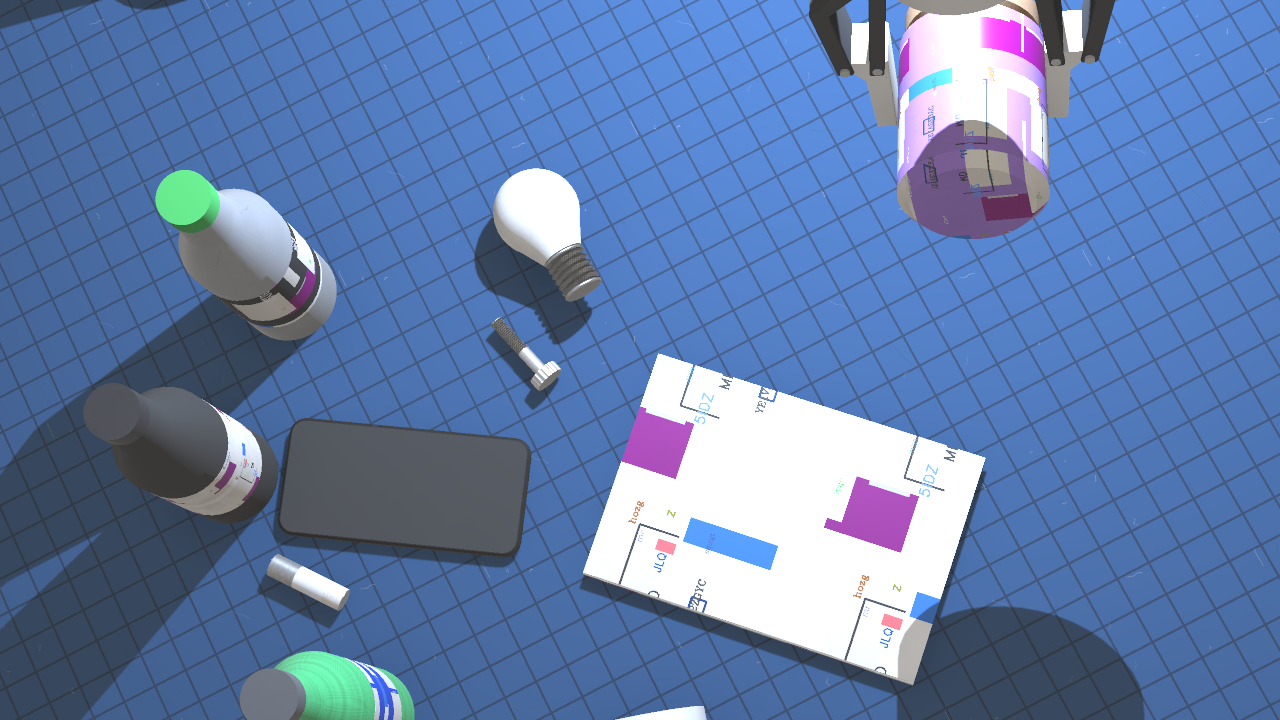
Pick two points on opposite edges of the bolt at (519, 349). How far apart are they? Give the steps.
True size ≈ 5.3 cm
Edge pixels: (493, 323), (551, 381)
Size in the image = sqrt((551 - 493)^2 + (381 - 323)^2) = 82 px
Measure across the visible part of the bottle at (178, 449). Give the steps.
True size ≈ 5.8 cm
Edge pixels: (157, 495), (202, 399)
Size in the image = sqrt((202 - 157)^2 + (495 - 399)^2) = 106 px
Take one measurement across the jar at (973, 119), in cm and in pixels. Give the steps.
True size ≈ 6.9 cm
Edge pixels: (898, 119), (1047, 119)
Size in the image = 1047 - 898 = 149 px
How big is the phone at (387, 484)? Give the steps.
True size ≈ 15.0 cm
Edge pixels: (284, 474), (526, 499)
Size in the image = sqrt((526 - 284)^2 + (499 - 474)^2) = 243 px
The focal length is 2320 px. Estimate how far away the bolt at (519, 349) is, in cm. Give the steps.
Distance = focal length * true size / size in the image = 2320 * 5.3 / 82 = 150.0 cm
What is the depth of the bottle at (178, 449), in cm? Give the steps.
Distance = focal length * true size / size in the image = 2320 * 5.8 / 106 = 126.9 cm
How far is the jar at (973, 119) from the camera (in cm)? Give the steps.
Distance = focal length * true size / size in the image = 2320 * 6.9 / 149 = 107.4 cm
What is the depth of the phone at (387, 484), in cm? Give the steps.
Distance = focal length * true size / size in the image = 2320 * 15.0 / 243 = 143.2 cm
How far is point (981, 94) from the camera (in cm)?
106.8
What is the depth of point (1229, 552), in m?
1.361
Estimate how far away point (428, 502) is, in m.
1.403
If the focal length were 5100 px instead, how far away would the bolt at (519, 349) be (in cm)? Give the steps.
Distance = focal length * true size / size in the image = 5100 * 5.3 / 82 = 329.6 cm
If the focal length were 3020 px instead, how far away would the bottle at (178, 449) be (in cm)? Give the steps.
Distance = focal length * true size / size in the image = 3020 * 5.8 / 106 = 165.2 cm
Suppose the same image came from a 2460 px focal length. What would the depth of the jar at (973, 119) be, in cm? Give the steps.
Distance = focal length * true size / size in the image = 2460 * 6.9 / 149 = 113.9 cm
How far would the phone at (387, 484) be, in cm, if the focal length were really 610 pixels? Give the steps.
Distance = focal length * true size / size in the image = 610 * 15.0 / 243 = 37.7 cm
